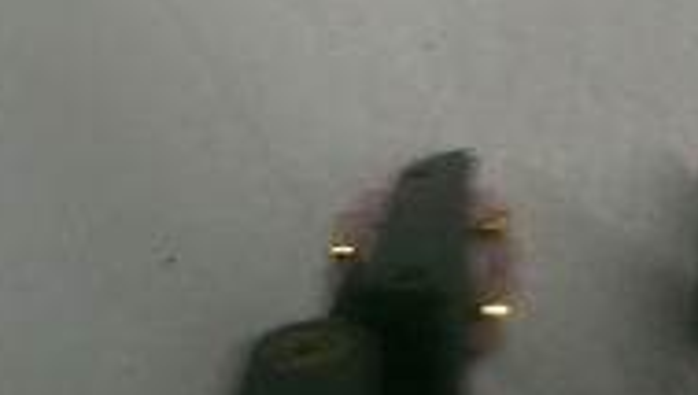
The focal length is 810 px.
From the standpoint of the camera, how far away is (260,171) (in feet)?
0.386

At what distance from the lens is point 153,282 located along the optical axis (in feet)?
0.389

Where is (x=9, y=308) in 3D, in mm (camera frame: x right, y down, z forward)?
(-45, 15, 123)

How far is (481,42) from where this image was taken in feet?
0.372

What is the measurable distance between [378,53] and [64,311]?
0.056m

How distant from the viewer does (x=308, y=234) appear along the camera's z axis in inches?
4.52

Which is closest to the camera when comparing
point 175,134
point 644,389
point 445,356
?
point 445,356

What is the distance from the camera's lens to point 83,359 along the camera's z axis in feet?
0.391

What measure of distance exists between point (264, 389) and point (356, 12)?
0.067 m

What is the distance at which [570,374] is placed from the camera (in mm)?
104

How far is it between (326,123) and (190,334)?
0.034 m

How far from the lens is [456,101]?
113mm

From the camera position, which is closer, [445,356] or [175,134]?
[445,356]

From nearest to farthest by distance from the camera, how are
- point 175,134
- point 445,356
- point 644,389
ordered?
point 445,356 < point 644,389 < point 175,134

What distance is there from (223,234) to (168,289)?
0.034 feet

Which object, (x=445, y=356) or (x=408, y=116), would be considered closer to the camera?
(x=445, y=356)

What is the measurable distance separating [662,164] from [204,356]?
68 millimetres

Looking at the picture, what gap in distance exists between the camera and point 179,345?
116mm

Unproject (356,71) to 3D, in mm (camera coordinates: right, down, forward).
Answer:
(1, -18, 117)

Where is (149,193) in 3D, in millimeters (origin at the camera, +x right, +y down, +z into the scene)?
(-27, -1, 121)

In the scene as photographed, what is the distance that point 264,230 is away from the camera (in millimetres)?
116

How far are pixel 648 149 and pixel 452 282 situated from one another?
0.049m

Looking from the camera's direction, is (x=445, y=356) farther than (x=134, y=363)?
No
